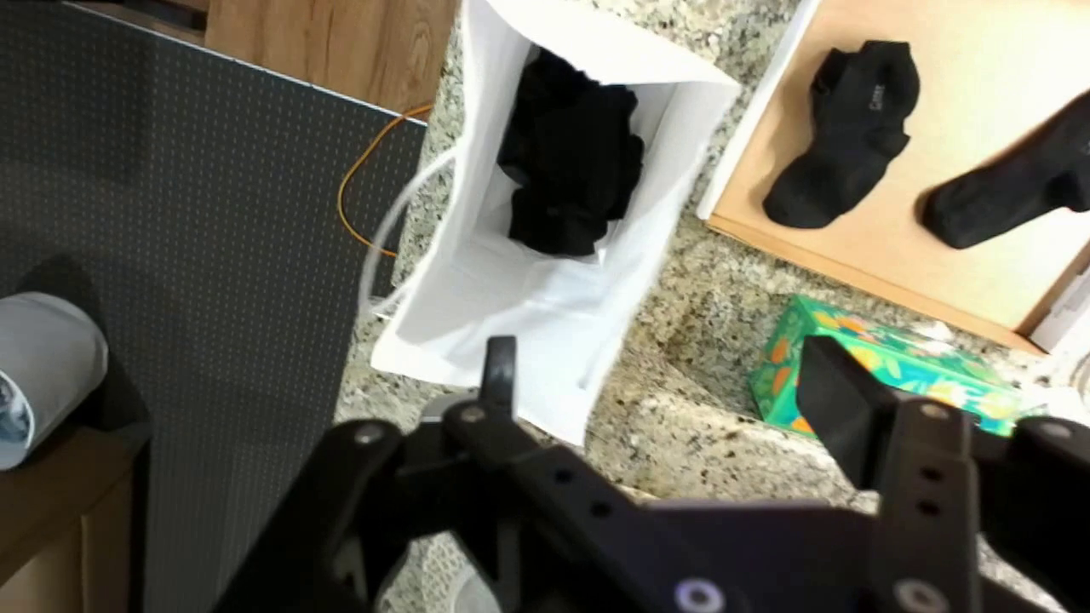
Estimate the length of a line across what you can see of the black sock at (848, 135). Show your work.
Real span ≈ 8.7 cm
Endpoints: (812, 121), (897, 155)
Span in the image = √((897 - 812)² + (155 - 121)²) = 92 px
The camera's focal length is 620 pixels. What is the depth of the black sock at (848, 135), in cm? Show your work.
Depth = focal length · real span / span in the image = 620 · 8.7 / 92 = 58.6 cm
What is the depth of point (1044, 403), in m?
0.701
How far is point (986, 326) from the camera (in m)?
0.685
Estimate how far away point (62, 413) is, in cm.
157.9
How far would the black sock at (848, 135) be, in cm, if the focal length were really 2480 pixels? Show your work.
Depth = focal length · real span / span in the image = 2480 · 8.7 / 92 = 234.5 cm
